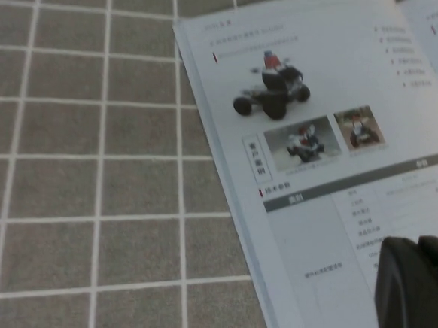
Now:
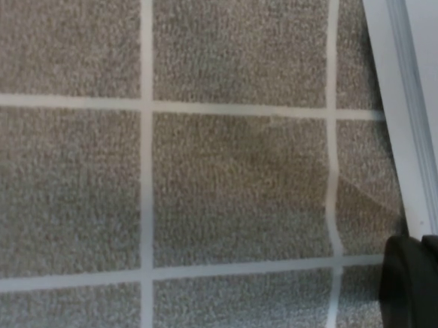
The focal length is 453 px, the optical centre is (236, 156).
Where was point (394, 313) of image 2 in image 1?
on the gripper
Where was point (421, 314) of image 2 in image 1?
on the gripper
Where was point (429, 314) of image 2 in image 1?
on the gripper
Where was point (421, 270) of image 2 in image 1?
on the gripper
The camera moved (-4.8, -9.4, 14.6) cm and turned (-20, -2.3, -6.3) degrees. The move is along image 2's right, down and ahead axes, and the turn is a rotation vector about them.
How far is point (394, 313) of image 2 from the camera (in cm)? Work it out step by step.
Same point in image 1: it moves with the camera, so can't triangulate
Depth: about 10.2 cm
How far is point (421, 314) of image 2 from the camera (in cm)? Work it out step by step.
Same point in image 1: it moves with the camera, so can't triangulate
Depth: about 7.7 cm
